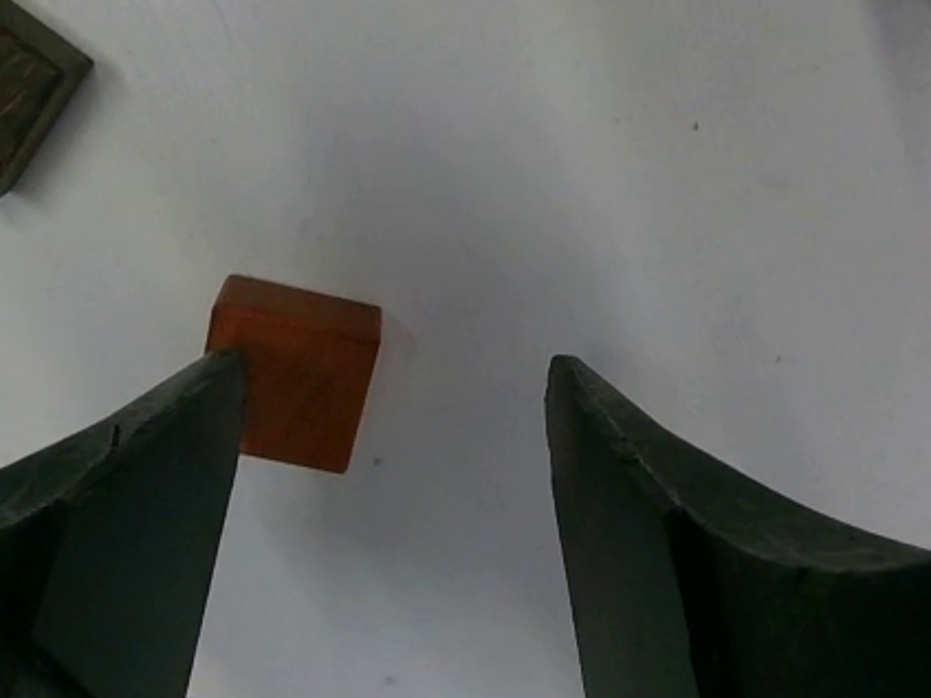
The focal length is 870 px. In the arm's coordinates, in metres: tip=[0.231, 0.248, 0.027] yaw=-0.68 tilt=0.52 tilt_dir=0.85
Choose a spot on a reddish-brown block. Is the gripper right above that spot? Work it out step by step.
Reddish-brown block: at (309, 346)
Going straight down, the gripper lands at: (394, 330)
Error right in the image ≈ -0.014 m
Error up in the image ≈ 0.003 m
Image right, in the arm's axes = (cos(yaw), sin(yaw)) = (cos(-0.68), sin(-0.68)) = (0.778, -0.629)
Image up, in the arm's axes = (-sin(yaw), cos(yaw)) = (0.629, 0.778)
Move = error right × image right + error up × image up = -0.014 × (0.778, -0.629) + 0.003 × (0.629, 0.778) = (-0.009, 0.011) m
Target = tip + move = (0.231, 0.248) + (-0.009, 0.011) = (0.222, 0.259) m
Length of the move = √((-0.009)² + 0.011²) = 0.014 m
Lined up (within 0.02 m)? 0.014 < 0.02, so yes
